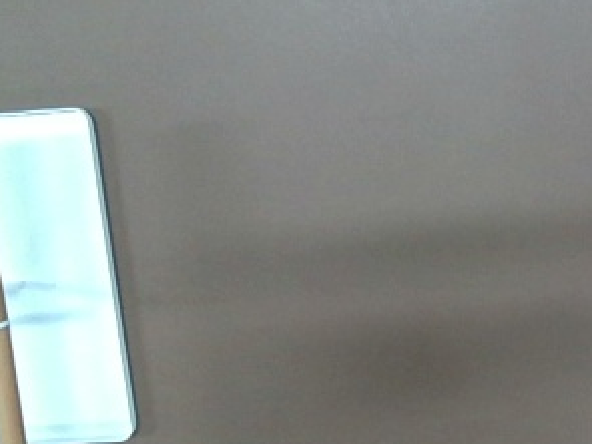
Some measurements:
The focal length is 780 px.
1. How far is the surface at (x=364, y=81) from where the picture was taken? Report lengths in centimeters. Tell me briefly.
The surface at (x=364, y=81) is at a depth of 52.5 cm.
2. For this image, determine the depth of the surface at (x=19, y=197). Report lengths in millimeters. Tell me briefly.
The surface at (x=19, y=197) is at a depth of 587 mm.
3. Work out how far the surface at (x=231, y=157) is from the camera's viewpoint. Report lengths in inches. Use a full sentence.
Along the camera's viewing axis, the surface at (x=231, y=157) is 21.8 in out.
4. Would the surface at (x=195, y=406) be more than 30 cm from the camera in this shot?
yes
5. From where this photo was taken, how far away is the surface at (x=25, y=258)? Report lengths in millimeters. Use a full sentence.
The z-distance from the camera to the surface at (x=25, y=258) is 595 mm.
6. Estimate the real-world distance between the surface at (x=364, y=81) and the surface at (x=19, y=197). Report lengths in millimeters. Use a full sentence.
The vector from the surface at (x=364, y=81) to the surface at (x=19, y=197) has a length of 257 mm.
